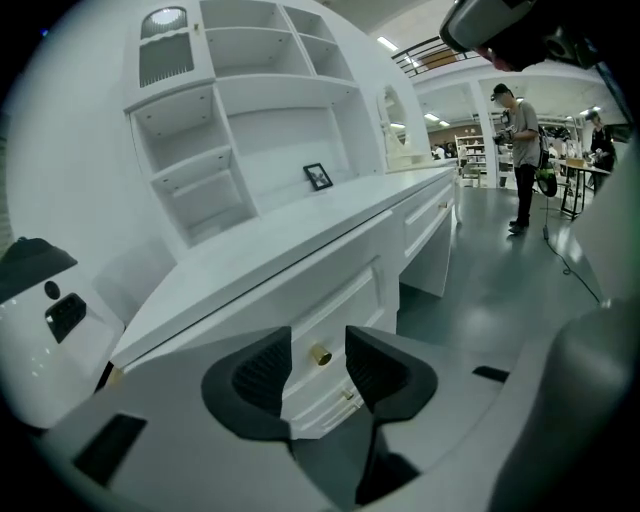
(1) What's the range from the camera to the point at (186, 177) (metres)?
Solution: Its depth is about 0.398 metres.
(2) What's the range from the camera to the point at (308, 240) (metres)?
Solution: Its depth is about 0.162 metres.
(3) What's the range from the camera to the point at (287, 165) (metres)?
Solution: Its depth is about 0.713 metres.
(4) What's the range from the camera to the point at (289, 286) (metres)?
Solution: Its depth is about 0.147 metres.
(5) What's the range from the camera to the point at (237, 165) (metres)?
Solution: Its depth is about 0.402 metres.
